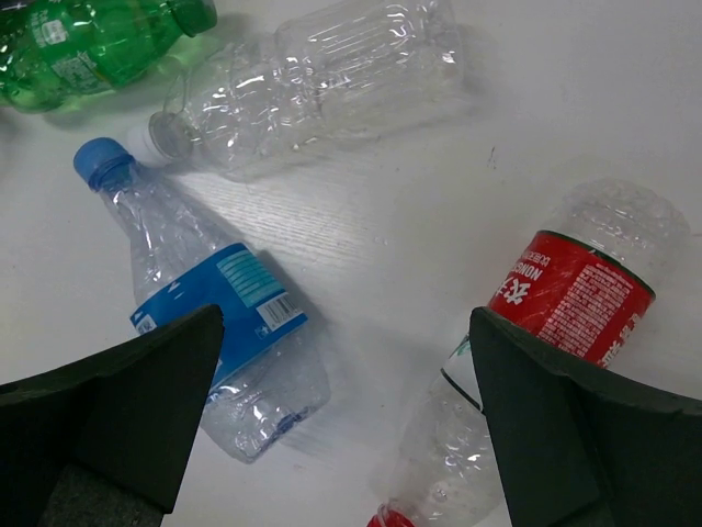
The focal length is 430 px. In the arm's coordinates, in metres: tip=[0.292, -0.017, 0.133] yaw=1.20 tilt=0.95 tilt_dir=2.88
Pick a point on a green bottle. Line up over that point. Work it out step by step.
Green bottle: pixel (64, 48)
Spot straight below the gripper: (383, 305)
Offset right in the image ≈ -0.182 m
Offset up in the image ≈ 0.150 m
Image right, in the arm's axes = (cos(yaw), sin(yaw)) = (cos(1.20), sin(1.20)) = (0.362, 0.932)
Image up, in the arm's axes = (-sin(yaw), cos(yaw)) = (-0.932, 0.362)
Move = offset right · image right + offset up · image up = -0.182 · (0.362, 0.932) + 0.150 · (-0.932, 0.362) = (-0.206, -0.115) m
New position = tip + move = (0.292, -0.017) + (-0.206, -0.115) = (0.086, -0.132) m
Length of the move = √((-0.206)² + (-0.115)²) = 0.236 m
Already lined up (within 0.02 m)? 0.236 ≥ 0.02, so no
